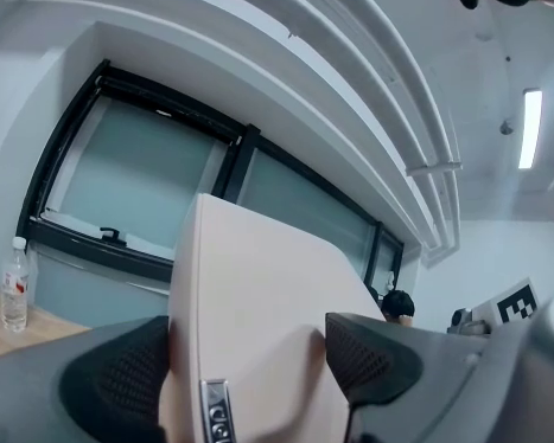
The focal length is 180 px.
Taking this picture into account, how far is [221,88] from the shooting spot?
0.727 meters

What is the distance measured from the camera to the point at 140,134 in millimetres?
710

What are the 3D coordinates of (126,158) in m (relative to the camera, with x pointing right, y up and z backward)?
(-0.724, 0.326, -0.674)

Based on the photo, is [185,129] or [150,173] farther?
[185,129]

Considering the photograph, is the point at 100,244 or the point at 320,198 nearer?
the point at 100,244

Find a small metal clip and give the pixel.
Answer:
(216, 428)

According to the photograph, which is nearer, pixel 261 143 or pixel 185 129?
pixel 185 129

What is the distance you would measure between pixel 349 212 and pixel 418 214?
38.55 inches

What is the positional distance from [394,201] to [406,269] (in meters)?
1.324

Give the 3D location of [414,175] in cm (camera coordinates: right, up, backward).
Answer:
(106.7, 35.7, -122.2)

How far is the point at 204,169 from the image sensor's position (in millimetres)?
913

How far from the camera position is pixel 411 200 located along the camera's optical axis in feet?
5.440

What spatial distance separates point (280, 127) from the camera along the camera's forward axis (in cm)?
94.4

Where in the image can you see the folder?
(254,321)

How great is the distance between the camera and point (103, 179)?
0.613 metres

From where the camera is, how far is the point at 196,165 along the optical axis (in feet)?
2.910

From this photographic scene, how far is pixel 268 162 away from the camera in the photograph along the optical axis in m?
1.160

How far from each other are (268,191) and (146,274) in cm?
84.9

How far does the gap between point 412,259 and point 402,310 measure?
1749 millimetres
